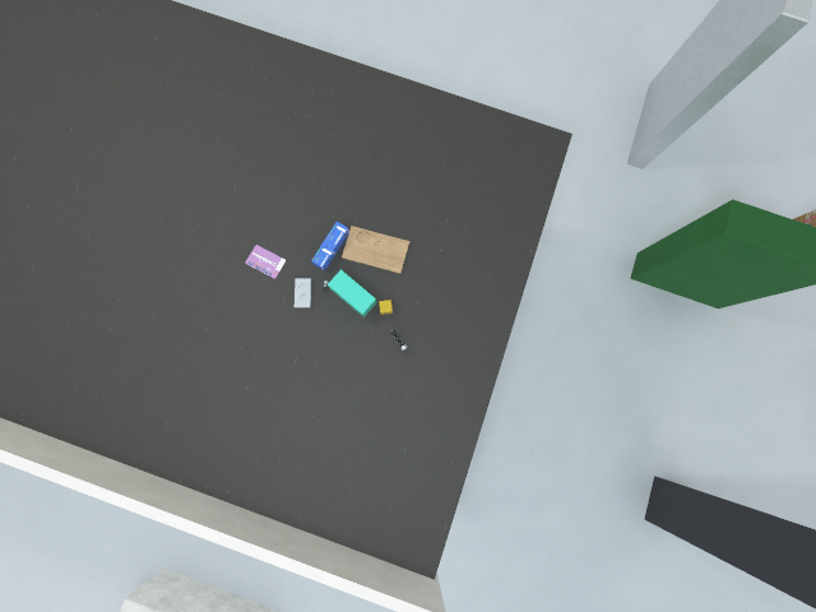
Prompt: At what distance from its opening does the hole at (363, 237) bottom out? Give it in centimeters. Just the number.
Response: 0.7

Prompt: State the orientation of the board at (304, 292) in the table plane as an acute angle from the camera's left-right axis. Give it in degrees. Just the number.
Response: 90

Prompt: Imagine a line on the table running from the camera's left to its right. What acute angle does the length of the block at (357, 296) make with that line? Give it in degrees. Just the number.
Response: 40

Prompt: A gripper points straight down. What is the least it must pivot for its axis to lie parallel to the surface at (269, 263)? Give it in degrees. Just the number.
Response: 90

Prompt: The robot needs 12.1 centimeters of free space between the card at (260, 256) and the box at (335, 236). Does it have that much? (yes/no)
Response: no

